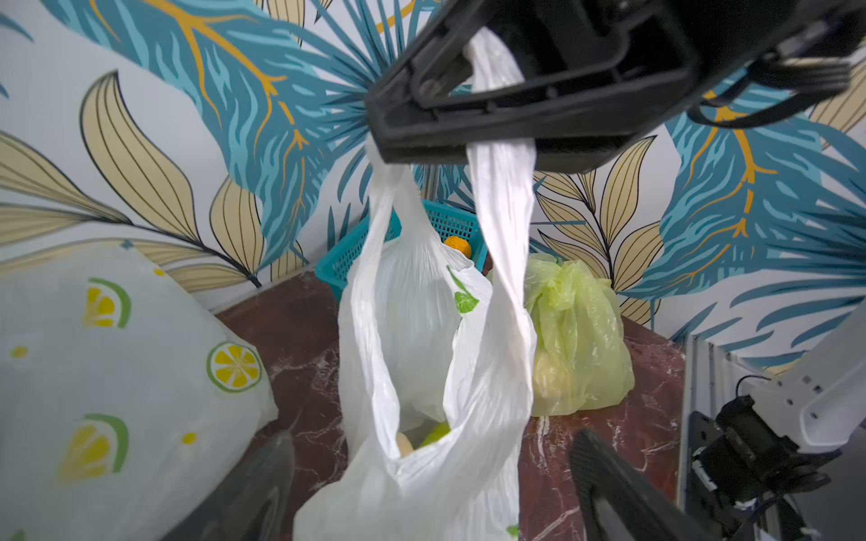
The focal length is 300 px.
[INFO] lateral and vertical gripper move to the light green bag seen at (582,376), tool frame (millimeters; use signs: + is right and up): (210, -230)
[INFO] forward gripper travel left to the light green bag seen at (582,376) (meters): 0.253
